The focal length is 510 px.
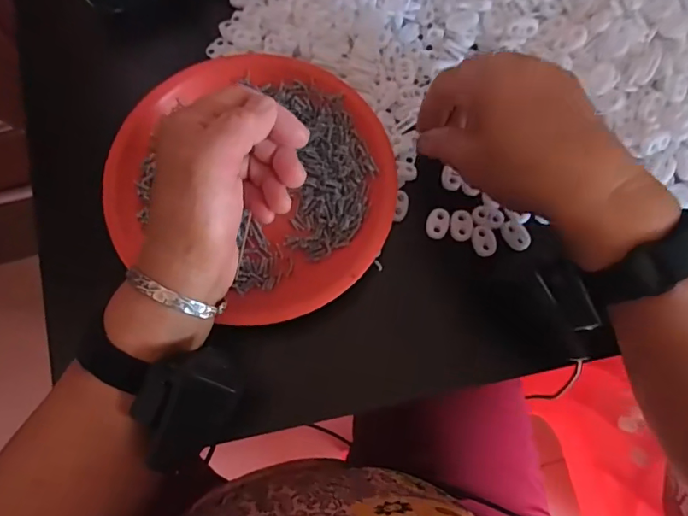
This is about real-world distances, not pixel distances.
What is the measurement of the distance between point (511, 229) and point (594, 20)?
0.160 meters

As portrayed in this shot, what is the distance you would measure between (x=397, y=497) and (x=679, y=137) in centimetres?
31.4

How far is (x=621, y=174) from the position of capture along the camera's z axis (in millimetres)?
280

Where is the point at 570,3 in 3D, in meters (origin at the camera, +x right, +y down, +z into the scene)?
(0.158, -0.179, 0.406)

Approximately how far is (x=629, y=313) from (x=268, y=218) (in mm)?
209

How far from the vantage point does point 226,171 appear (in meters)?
0.243

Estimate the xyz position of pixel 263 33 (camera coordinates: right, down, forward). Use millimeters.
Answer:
(-64, -168, 402)

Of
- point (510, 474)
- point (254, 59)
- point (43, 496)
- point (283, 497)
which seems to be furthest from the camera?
point (510, 474)

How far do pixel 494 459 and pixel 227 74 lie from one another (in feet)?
1.226

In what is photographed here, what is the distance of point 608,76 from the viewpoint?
1.281 ft

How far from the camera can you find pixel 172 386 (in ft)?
0.782

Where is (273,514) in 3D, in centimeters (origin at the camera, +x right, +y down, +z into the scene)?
(-4.5, 16.2, 30.4)

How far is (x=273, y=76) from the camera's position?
0.381m

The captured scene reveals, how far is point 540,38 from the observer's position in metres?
0.404

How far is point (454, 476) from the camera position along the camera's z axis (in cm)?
43.2

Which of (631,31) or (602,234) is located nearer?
(602,234)

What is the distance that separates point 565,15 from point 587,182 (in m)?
0.186

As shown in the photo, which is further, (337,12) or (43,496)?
(337,12)

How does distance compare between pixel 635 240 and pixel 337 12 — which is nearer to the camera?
pixel 635 240

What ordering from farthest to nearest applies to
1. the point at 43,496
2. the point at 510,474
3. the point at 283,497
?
the point at 510,474
the point at 283,497
the point at 43,496

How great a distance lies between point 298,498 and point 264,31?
0.342 meters

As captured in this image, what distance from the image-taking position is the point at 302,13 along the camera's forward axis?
0.397 meters

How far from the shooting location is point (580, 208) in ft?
0.938
